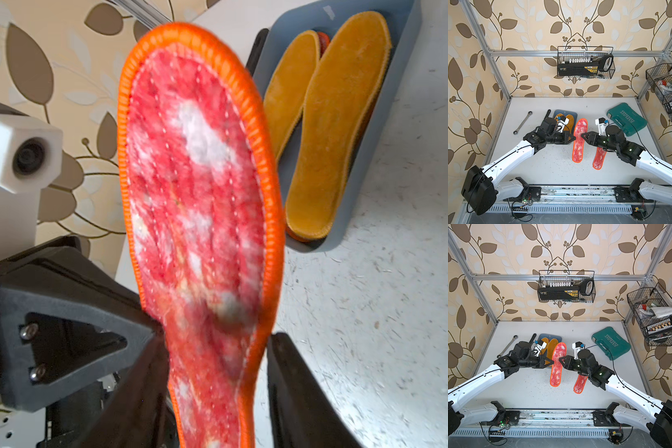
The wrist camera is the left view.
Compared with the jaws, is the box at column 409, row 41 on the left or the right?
Right
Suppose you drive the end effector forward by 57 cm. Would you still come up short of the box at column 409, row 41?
No
